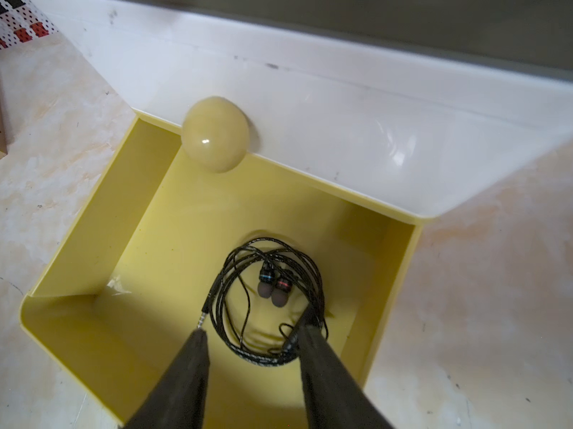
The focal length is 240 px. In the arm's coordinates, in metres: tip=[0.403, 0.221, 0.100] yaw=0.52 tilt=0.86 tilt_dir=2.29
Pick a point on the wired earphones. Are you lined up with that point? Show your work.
Wired earphones: pixel (272, 293)
Spot straight below the gripper: (279, 333)
Gap right in the image ≈ -0.002 m
Gap up in the image ≈ 0.023 m
Image right, in the arm's axes = (cos(yaw), sin(yaw)) = (cos(0.52), sin(0.52)) = (0.868, 0.497)
Image up, in the arm's axes = (-sin(yaw), cos(yaw)) = (-0.497, 0.868)
Move = gap right × image right + gap up × image up = -0.002 × (0.868, 0.497) + 0.023 × (-0.497, 0.868) = (-0.013, 0.019) m
Target = tip + move = (0.403, 0.221) + (-0.013, 0.019) = (0.390, 0.240) m
Distance to move = √((-0.013)² + 0.019²) = 0.023 m
Lined up (within 0.02 m)? 0.023 ≥ 0.02, so no
